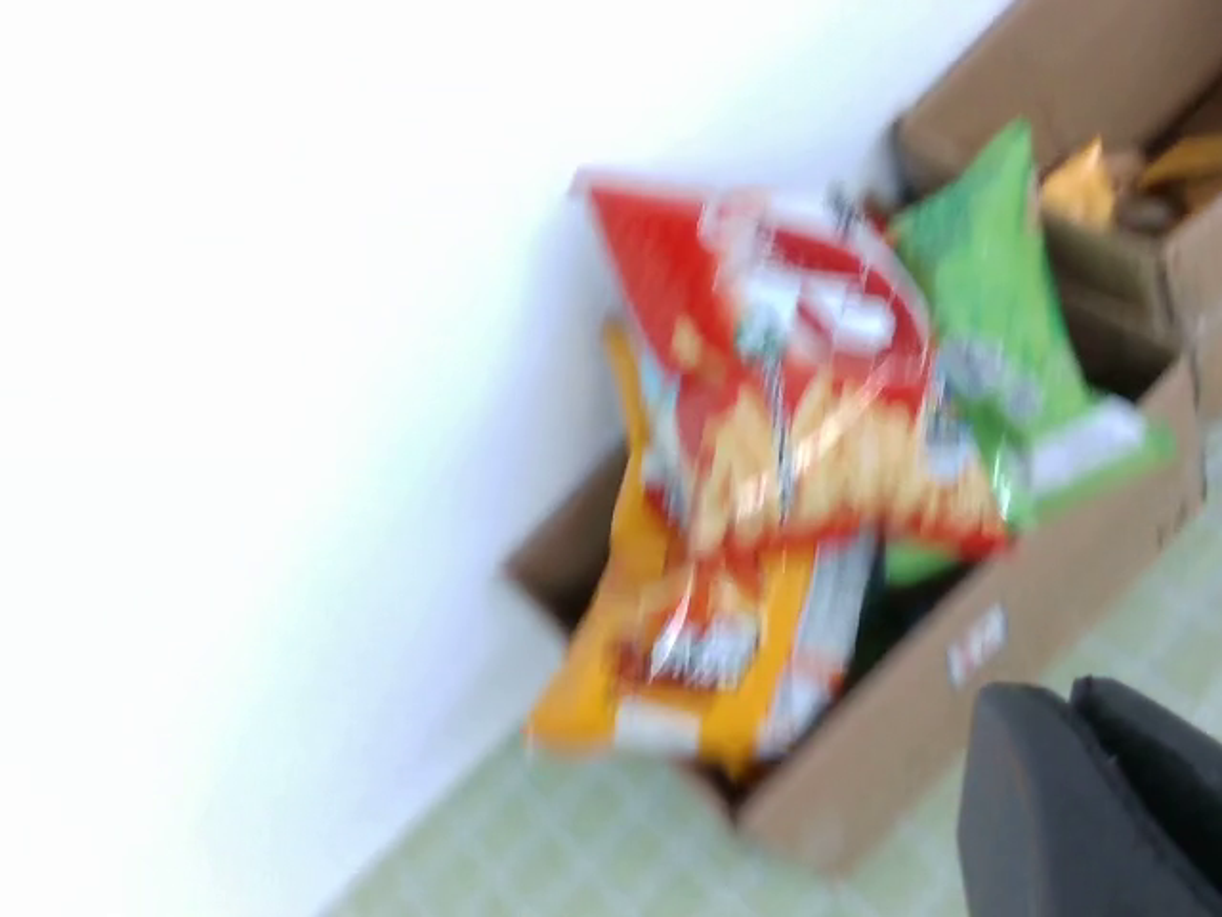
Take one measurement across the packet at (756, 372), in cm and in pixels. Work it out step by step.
Real size ≈ 12.0 cm
Edge pixels: (649, 398), (928, 333)
Apparent size = √((928 − 649)² + (398 − 333)²) = 286 px
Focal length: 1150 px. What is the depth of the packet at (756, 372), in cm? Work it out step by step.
Depth = focal length × real size / apparent size = 1150 × 12.0 / 286 = 48.3 cm
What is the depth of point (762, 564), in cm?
51.9
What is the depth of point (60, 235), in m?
0.42
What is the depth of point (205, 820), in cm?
66.1
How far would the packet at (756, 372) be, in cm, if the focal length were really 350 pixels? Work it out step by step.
Depth = focal length × real size / apparent size = 350 × 12.0 / 286 = 14.7 cm
